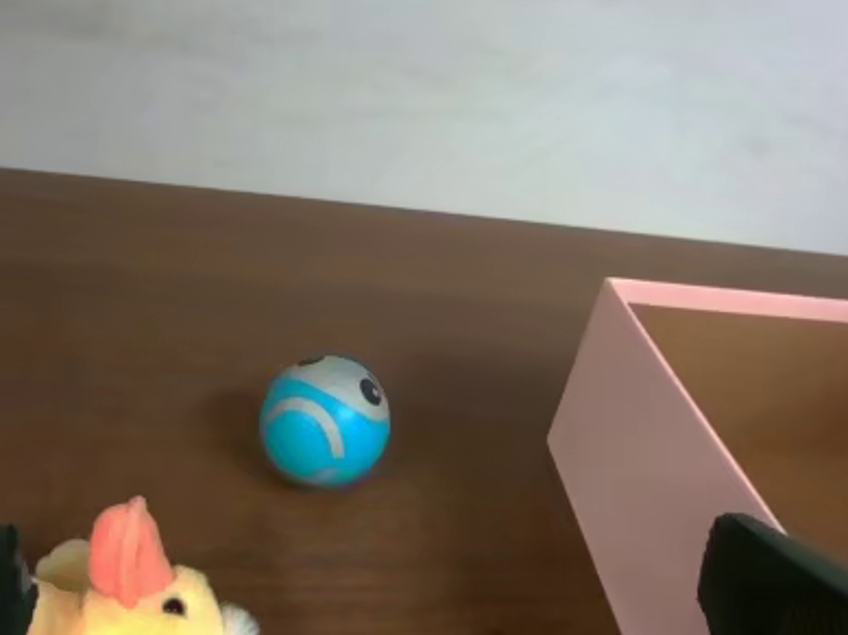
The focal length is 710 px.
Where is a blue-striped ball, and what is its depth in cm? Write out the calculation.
Position in the image: (323, 420)
Edges: (325, 356), (325, 485)
Size in the image = 485 - 356 = 129 px
Physical size ~ 5.5 cm
Depth = focal length * physical size / size in the image = 710 * 5.5 / 129 = 30.3 cm
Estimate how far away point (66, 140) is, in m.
0.583
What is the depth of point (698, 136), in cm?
62.2
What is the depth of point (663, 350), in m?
0.343
